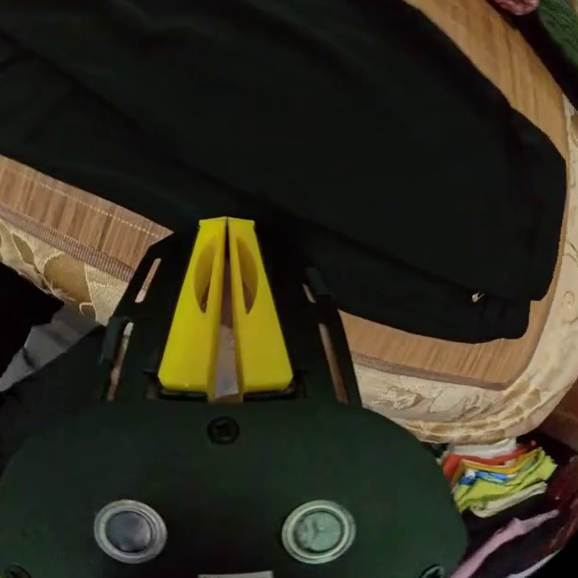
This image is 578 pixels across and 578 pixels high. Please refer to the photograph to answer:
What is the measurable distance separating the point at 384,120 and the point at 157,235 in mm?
249

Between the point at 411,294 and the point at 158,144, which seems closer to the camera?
the point at 158,144

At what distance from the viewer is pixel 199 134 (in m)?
0.181

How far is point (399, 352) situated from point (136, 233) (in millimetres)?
316

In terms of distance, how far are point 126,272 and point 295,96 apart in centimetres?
22.8

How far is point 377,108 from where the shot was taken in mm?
215

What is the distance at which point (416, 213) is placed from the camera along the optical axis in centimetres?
24.8

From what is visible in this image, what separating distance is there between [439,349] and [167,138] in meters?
0.400

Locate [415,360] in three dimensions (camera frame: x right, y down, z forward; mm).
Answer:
(164, 94, 319)

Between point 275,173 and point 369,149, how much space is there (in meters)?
0.097

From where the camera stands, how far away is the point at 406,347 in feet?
1.005

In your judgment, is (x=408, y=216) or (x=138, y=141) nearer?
(x=138, y=141)

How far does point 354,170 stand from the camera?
22.1 centimetres

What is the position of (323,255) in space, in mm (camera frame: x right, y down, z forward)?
(32, -30, 238)

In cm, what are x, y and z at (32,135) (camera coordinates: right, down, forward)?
(-23.7, -13.7, 13.0)

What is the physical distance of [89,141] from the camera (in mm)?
154

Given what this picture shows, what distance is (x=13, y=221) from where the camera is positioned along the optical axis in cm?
15.7

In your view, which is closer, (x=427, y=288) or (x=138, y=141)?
(x=138, y=141)

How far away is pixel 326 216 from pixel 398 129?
12.3cm

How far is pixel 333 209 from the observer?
225mm

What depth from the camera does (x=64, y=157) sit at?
0.488 feet
